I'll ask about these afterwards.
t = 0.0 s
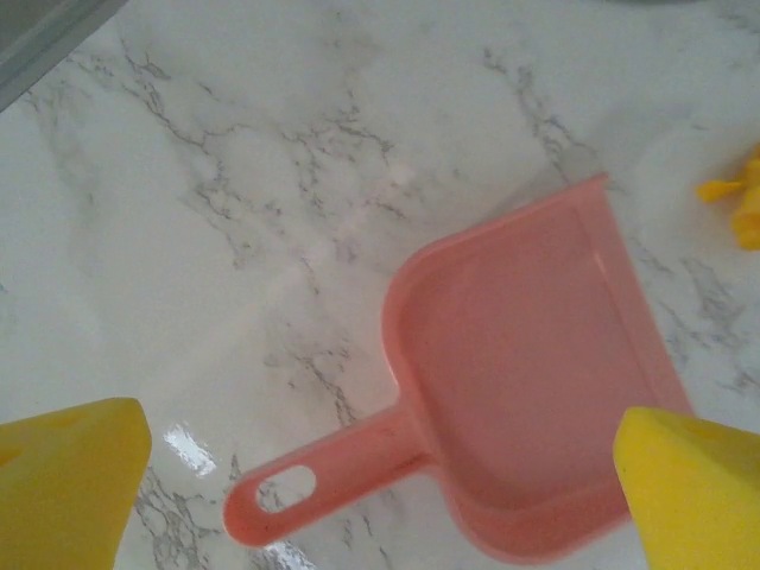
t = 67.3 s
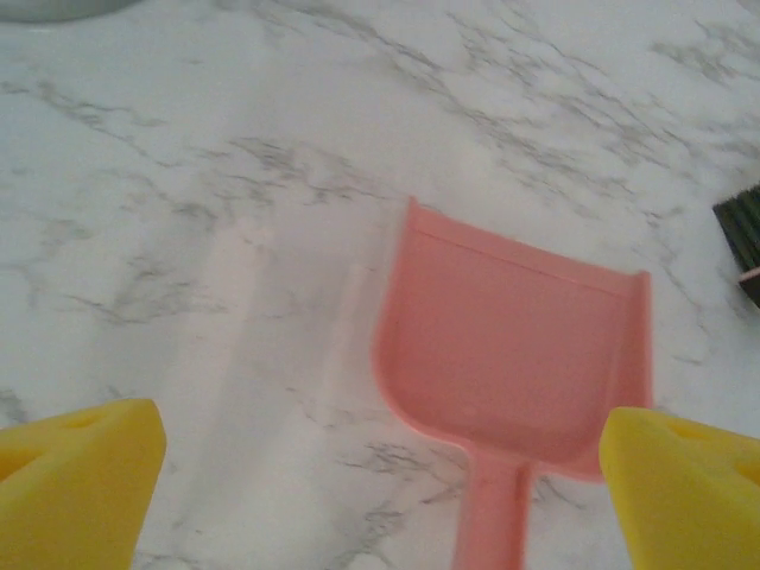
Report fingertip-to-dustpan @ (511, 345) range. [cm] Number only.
17
